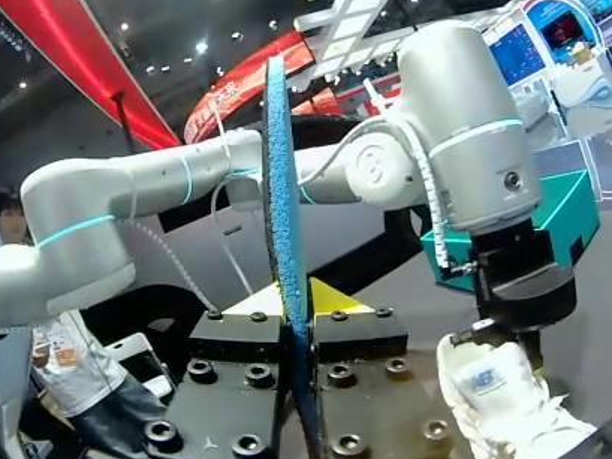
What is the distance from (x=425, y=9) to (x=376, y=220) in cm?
703.8

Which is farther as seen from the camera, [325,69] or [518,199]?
[325,69]

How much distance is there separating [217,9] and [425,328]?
6.49 metres

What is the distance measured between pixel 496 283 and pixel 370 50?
800.9 cm

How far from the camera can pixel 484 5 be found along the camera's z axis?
20.910 feet

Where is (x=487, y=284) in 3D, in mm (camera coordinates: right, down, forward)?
(148, 52, 231)

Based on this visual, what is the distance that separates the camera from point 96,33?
381.9cm

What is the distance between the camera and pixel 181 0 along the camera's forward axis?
4.37m

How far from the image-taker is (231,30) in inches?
218.67

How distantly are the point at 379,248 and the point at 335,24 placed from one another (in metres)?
6.12

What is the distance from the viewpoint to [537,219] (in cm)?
69.2

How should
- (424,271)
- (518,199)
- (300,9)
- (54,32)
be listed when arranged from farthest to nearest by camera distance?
(300,9) → (54,32) → (424,271) → (518,199)

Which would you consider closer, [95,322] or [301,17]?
[95,322]

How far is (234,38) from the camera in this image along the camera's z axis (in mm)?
5792

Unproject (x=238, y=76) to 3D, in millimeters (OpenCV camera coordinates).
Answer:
(-1440, -3190, 6050)

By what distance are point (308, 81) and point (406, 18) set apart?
312.8 centimetres

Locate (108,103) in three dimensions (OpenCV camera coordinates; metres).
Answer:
(-4.267, -2.497, 5.459)

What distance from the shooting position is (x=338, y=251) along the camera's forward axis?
109.79 inches

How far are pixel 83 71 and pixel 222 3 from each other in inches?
120.77

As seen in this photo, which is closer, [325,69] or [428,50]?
[428,50]

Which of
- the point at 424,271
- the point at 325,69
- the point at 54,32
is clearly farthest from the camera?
the point at 325,69

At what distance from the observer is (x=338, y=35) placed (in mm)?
6501

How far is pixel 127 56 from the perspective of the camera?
5010mm
